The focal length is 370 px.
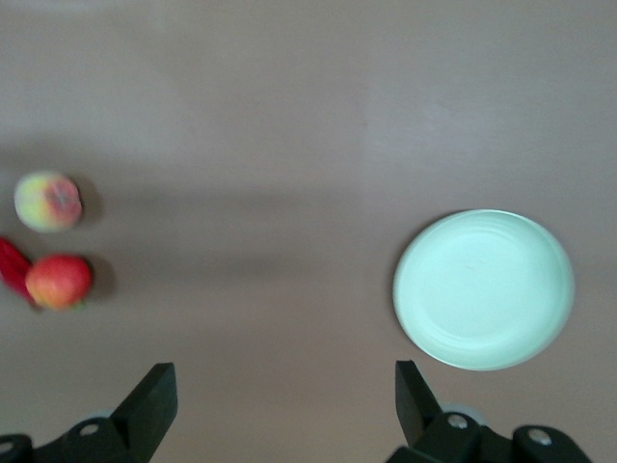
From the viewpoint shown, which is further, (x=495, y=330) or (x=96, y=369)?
(x=96, y=369)

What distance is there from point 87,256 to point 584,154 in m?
0.717

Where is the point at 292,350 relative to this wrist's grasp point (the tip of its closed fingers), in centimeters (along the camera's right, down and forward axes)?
(-1.7, 11.8, 40.1)

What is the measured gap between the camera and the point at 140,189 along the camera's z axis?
0.546m

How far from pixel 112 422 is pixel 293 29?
494mm

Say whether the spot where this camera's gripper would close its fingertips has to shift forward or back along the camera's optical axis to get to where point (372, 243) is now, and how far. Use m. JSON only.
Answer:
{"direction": "forward", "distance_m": 0.359}

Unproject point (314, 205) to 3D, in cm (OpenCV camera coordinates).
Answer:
(0.5, -3.8, 52.2)

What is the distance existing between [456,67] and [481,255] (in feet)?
0.811

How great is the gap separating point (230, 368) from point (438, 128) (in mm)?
464

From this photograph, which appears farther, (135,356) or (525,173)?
(135,356)

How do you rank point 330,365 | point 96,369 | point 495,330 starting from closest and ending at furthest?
point 495,330 → point 330,365 → point 96,369

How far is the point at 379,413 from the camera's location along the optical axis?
1.862ft

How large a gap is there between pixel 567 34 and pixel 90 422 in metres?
0.589

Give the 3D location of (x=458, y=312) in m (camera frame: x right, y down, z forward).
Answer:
(0.206, 0.111, 0.520)

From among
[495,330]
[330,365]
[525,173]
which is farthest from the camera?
[330,365]

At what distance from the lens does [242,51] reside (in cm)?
49.5

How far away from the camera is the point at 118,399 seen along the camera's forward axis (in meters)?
0.611

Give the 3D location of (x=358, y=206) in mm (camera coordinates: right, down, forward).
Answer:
(65, -36, 515)

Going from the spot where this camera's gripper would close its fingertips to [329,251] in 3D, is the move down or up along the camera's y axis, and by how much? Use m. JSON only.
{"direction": "up", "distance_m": 0.034}

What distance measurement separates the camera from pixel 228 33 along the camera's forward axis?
49.3cm

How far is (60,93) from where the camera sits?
0.533 meters

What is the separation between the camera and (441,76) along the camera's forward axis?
47.4 centimetres

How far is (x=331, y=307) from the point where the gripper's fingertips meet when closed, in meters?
0.387

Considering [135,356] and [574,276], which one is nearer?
[574,276]

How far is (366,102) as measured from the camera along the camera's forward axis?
19.28 inches

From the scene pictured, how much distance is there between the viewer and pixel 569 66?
456mm

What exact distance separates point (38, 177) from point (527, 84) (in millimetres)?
660
